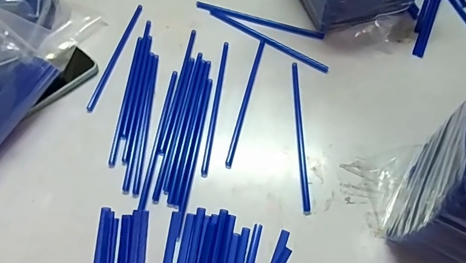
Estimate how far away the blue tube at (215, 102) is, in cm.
53.0
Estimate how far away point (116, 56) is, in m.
0.59
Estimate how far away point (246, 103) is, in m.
0.53
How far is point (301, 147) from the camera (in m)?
0.49
